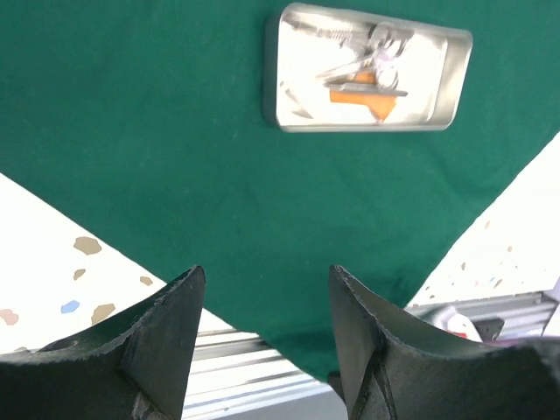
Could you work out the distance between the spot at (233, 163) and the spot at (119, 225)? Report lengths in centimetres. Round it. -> 10 centimetres
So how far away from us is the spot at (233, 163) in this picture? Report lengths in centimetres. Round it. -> 29 centimetres
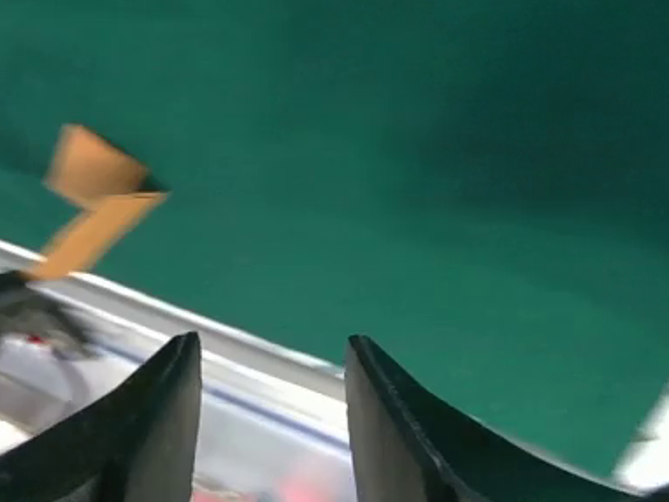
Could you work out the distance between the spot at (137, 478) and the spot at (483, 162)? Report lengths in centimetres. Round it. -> 9 centimetres
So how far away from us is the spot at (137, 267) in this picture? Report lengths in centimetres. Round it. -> 28 centimetres
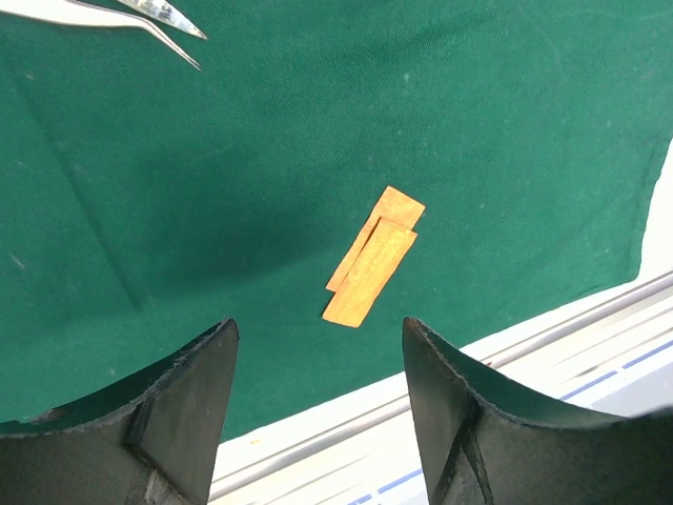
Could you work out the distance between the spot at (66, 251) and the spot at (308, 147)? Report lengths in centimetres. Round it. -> 10 centimetres
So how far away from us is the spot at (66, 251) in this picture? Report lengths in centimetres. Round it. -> 15 centimetres
